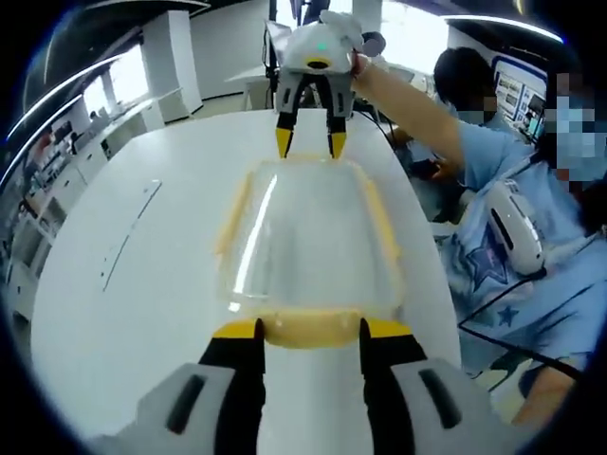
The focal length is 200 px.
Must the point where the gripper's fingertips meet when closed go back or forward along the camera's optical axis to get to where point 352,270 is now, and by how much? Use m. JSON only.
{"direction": "forward", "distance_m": 0.086}

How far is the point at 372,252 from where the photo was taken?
22.1 cm

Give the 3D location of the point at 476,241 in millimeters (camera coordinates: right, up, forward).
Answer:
(308, -27, 272)

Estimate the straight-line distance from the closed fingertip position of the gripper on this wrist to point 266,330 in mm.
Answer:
31

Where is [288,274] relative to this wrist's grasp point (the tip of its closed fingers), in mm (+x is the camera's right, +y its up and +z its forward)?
(-19, -1, 85)

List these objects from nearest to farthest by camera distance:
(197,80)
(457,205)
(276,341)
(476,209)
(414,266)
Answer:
(276,341) < (414,266) < (476,209) < (457,205) < (197,80)

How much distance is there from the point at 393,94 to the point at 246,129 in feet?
1.468

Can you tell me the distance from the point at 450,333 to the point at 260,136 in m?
0.600

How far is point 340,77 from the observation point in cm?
20.9

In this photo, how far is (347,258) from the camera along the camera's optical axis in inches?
8.59

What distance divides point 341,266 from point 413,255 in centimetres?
13.0

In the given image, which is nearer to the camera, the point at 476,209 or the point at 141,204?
the point at 476,209

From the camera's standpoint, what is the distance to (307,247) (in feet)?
0.747

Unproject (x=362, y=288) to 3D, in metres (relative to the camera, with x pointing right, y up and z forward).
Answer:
(0.058, -0.067, 0.204)

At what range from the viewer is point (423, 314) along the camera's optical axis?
20.8 centimetres

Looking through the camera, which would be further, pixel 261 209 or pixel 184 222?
pixel 184 222

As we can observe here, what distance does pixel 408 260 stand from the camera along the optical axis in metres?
0.260

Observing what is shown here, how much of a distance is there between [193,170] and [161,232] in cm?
19.1

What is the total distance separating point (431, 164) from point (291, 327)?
2.546 feet

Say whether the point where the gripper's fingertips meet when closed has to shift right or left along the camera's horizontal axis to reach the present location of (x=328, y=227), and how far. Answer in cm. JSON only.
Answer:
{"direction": "right", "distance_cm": 2.7}

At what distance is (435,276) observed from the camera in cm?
24.1

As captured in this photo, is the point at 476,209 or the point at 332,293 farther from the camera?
the point at 476,209

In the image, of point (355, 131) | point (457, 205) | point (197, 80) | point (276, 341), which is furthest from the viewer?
point (197, 80)

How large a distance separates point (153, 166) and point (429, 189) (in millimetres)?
981

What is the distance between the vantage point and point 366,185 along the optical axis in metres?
0.278

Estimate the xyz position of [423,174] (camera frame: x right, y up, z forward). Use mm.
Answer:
(444, 201, 668)

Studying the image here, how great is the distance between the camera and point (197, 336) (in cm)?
19.1
